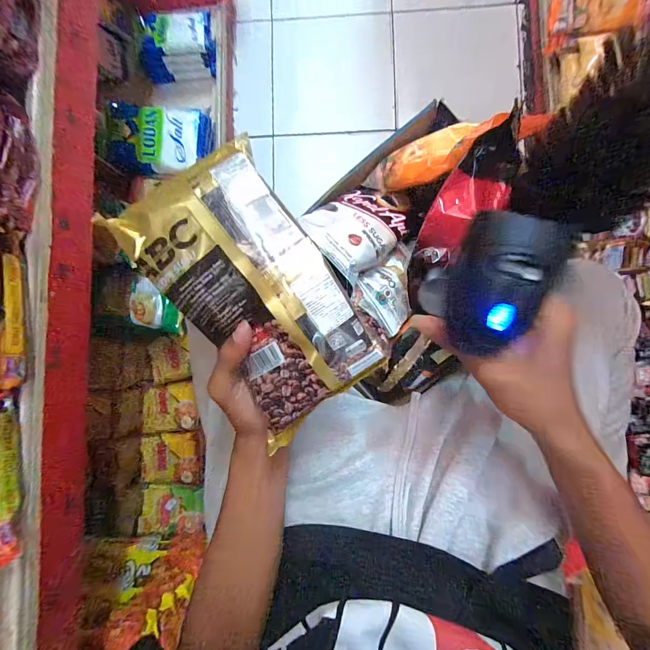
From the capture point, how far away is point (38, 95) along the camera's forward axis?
31.0 cm

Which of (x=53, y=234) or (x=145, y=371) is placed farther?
(x=145, y=371)

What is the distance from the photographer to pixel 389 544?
0.321 meters

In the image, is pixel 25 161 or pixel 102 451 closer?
pixel 25 161

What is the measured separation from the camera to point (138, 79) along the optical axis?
77.5cm

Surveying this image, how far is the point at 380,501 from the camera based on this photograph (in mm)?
314

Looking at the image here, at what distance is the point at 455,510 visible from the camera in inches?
11.42

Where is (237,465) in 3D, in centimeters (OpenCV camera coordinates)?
(-7.6, 12.4, 29.0)

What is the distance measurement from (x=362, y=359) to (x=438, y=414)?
0.160m

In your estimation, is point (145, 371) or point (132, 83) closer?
point (145, 371)

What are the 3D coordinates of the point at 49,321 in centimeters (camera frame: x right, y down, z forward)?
(-25.7, -0.3, 31.5)

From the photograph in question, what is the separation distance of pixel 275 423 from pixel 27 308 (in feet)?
0.793

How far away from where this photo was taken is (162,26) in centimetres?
66.7

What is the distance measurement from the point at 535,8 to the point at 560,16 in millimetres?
136

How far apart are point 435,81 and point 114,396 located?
96.5 cm

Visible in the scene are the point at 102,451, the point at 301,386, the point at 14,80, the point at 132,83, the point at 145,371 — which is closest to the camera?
the point at 301,386

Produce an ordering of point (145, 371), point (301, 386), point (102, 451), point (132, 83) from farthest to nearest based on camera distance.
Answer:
point (132, 83) → point (145, 371) → point (102, 451) → point (301, 386)

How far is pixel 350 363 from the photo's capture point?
0.243m

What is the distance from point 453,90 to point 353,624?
0.969 m

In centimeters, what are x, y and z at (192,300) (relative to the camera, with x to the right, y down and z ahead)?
(-9.4, -1.7, 23.6)

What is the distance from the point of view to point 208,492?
13.85 inches

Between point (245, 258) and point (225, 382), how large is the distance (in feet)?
0.314

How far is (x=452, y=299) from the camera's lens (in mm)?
224
